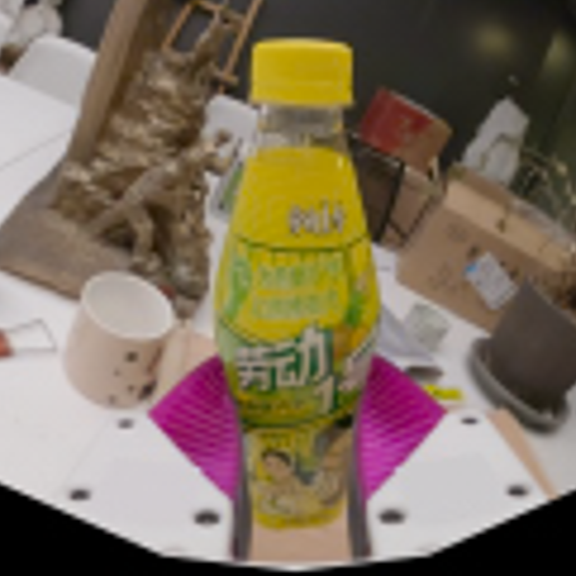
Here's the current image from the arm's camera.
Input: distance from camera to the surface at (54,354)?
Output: 0.359 m
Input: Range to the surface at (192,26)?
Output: 1.991 m
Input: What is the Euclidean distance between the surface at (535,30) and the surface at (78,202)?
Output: 3.174 m
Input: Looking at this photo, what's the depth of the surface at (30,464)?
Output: 0.257 m
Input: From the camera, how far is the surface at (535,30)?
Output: 2.189 m
